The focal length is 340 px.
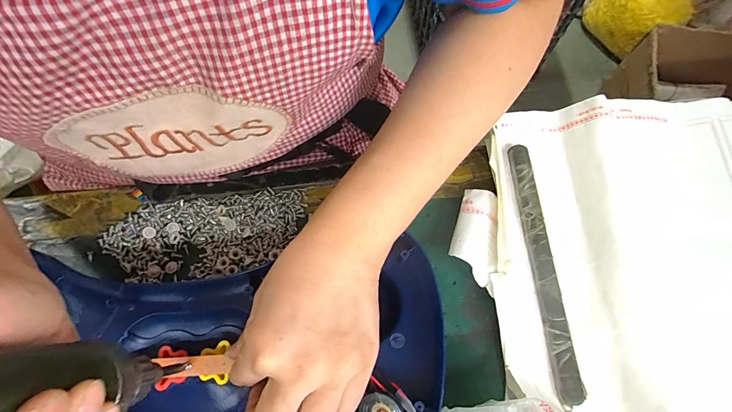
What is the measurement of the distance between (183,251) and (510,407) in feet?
0.861

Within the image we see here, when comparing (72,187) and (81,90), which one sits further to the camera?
(72,187)

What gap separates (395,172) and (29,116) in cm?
17.7

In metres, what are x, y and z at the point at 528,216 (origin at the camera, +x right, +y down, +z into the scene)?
(0.136, 0.009, 0.285)

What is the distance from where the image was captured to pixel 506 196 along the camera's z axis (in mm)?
296

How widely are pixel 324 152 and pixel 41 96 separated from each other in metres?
0.196

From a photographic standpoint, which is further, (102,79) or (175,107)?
(175,107)

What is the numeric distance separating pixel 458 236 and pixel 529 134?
5.02 inches

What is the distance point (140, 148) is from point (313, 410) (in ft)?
0.602

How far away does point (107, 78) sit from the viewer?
0.493 ft

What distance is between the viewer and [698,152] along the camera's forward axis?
0.955ft

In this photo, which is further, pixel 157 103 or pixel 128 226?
pixel 128 226

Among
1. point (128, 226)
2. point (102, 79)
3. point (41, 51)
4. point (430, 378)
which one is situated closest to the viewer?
point (41, 51)

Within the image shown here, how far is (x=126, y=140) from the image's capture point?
0.658ft

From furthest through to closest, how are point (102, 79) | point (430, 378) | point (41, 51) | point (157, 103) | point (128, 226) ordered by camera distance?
point (128, 226) → point (430, 378) → point (157, 103) → point (102, 79) → point (41, 51)

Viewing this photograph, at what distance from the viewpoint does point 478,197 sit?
279 mm

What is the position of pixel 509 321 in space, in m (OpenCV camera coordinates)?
(0.108, 0.086, 0.255)

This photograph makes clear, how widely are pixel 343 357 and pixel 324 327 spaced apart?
0.061 feet

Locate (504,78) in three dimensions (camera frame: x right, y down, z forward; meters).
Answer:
(0.084, -0.077, 0.207)

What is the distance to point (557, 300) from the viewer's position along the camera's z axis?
259 millimetres

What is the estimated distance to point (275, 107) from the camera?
0.635ft

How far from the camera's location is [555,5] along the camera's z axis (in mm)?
208

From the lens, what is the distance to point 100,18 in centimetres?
13.1
